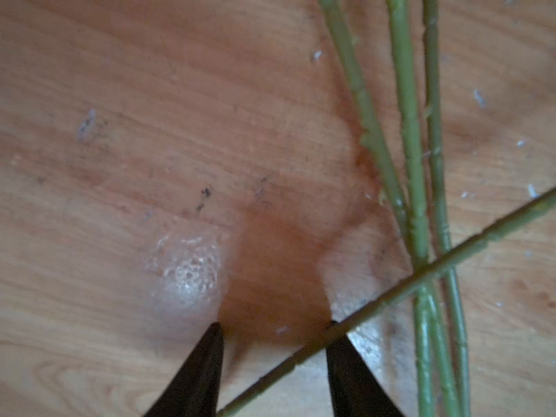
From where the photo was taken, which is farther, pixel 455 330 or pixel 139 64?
pixel 455 330

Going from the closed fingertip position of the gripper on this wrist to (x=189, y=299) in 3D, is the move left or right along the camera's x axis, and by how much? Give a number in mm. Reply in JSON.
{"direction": "left", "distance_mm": 33}

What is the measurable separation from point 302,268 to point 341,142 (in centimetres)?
4.8

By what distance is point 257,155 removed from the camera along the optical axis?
86 millimetres

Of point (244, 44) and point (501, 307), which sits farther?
point (501, 307)

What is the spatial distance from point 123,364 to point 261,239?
0.253 feet

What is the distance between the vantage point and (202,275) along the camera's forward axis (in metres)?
0.093

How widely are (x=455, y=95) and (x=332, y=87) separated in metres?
0.045

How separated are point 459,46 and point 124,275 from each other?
14.9 centimetres

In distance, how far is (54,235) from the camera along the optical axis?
0.088 metres

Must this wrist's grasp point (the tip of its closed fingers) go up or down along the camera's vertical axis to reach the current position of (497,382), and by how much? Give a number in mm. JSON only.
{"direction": "down", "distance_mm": 23}

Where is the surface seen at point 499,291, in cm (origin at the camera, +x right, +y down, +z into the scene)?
(9.0, 3.2, 9.9)

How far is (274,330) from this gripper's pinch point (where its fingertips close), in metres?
0.002

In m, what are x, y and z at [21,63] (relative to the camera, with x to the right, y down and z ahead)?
(-0.091, -0.048, 0.078)

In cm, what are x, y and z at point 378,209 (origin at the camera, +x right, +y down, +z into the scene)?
(3.9, 0.0, 9.1)

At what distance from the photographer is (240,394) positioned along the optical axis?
102 mm

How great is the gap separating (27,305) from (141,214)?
0.196 ft

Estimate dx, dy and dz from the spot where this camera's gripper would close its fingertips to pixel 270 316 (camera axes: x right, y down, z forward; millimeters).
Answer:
(0, -6, 0)

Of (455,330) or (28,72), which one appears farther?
(455,330)

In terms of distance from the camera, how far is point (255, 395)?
0.102 m

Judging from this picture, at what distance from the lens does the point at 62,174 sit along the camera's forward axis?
0.084 m

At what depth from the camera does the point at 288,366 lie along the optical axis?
0.326ft

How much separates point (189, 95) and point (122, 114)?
2.5cm

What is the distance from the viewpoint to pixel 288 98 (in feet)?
0.274

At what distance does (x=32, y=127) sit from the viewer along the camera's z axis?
0.081 metres
